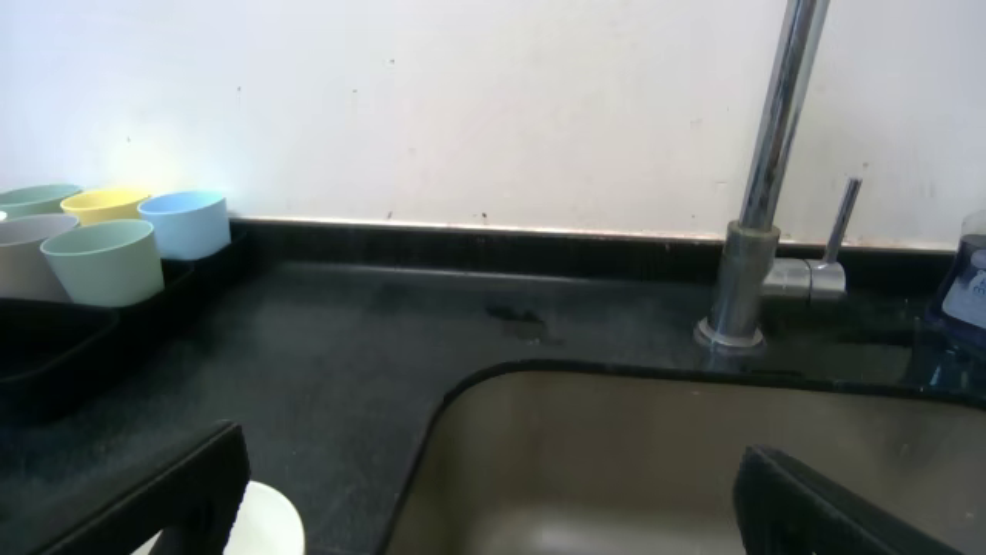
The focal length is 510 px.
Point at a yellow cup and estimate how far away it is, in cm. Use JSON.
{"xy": [103, 205], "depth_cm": 52.0}
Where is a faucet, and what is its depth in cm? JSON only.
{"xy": [758, 275], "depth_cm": 38.4}
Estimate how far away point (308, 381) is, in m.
0.386
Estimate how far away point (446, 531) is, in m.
0.299
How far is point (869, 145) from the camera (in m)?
0.440
